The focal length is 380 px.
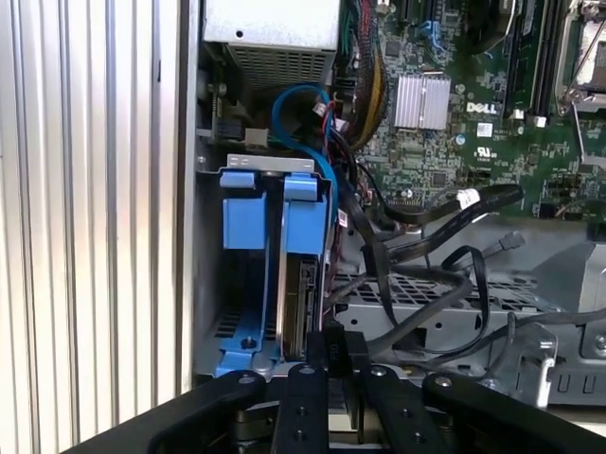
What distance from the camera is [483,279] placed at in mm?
267

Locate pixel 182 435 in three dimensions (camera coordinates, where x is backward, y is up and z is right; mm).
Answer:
(-88, -48, -29)

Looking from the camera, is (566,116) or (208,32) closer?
(208,32)

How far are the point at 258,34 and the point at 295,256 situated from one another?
4.32 inches

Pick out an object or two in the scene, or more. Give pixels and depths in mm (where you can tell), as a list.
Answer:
- disk [305,312]: 203 mm
- apparent black wire plug [340,344]

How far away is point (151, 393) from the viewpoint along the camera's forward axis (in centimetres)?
37.8

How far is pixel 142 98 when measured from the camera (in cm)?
33.8

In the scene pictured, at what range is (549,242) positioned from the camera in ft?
1.145

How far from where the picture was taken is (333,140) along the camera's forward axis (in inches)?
9.68

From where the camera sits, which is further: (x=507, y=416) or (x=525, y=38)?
(x=525, y=38)

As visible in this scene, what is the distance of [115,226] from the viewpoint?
353mm

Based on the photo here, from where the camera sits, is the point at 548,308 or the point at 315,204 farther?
the point at 548,308

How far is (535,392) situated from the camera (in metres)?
0.211

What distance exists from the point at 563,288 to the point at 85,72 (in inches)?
17.17

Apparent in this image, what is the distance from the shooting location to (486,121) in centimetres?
32.2

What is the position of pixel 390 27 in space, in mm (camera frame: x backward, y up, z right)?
(-308, 169, 72)

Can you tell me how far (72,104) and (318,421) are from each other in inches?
14.37

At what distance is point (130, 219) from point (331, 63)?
25.2 centimetres
